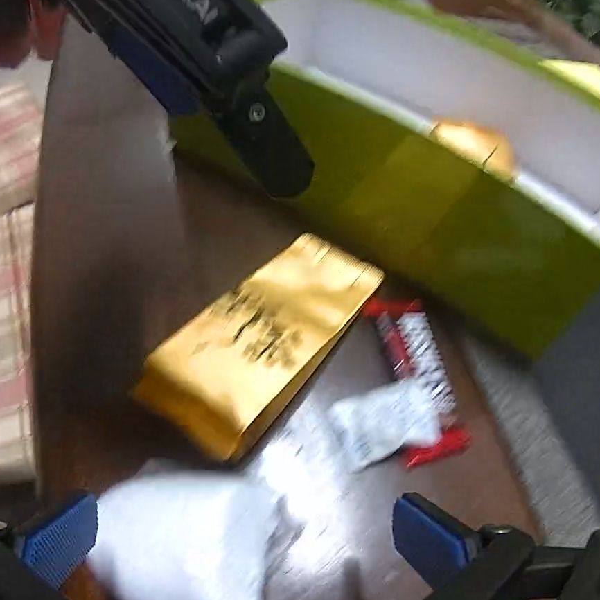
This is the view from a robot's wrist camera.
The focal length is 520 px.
To fit around the gold pouch near (222, 379), the fingers should spread 2.3 inches.
When the box near (368, 73) and the gold pouch near (222, 379) are compared by camera distance, the farther is the box.
